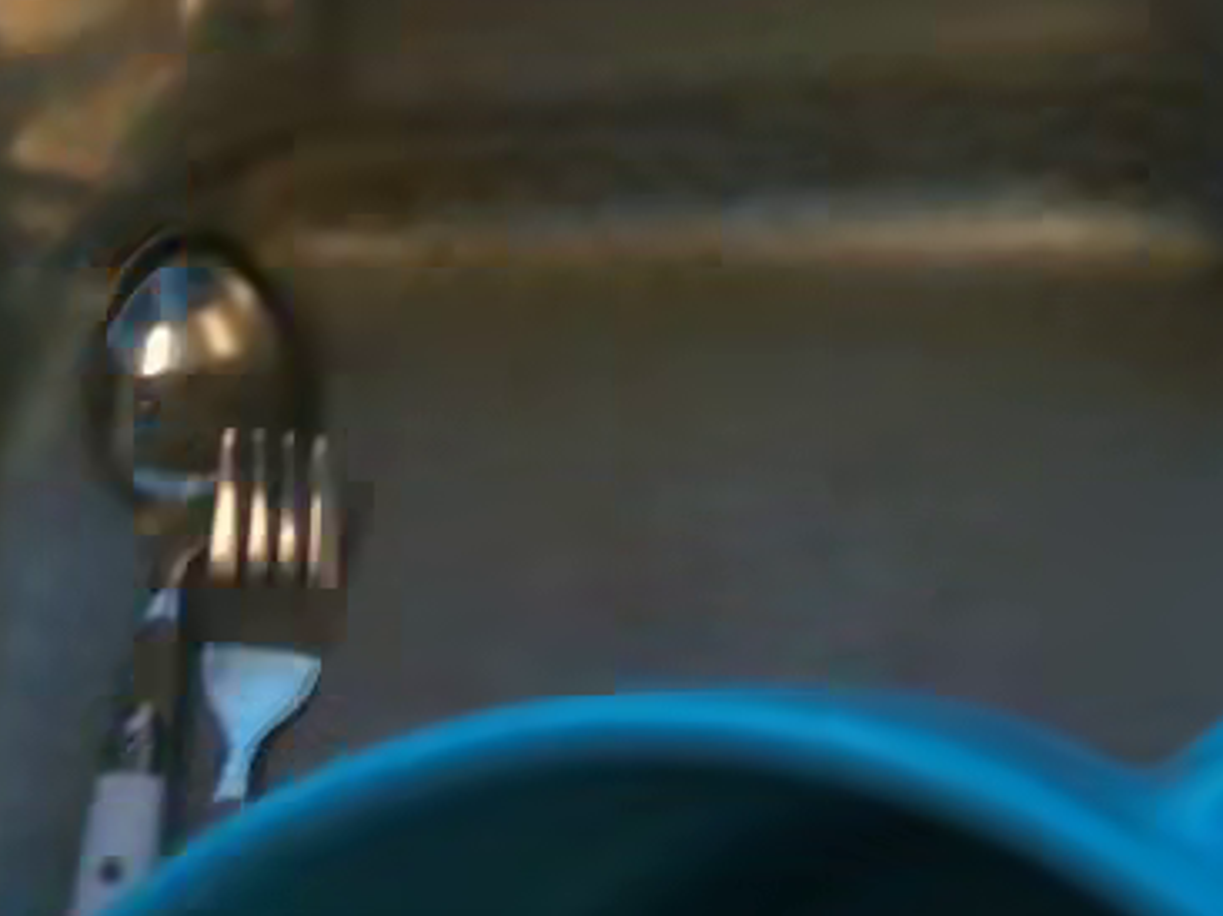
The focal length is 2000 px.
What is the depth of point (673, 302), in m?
0.424
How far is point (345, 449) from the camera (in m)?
0.416
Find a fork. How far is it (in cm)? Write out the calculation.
Pixel: (275, 549)
Edges: (268, 432), (268, 740)
Apparent size = 740 - 432 = 308 px
Real size ≈ 6.1 cm
Depth = focal length × real size / apparent size = 2000 × 6.1 / 308 = 39.6 cm
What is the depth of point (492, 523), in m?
0.410
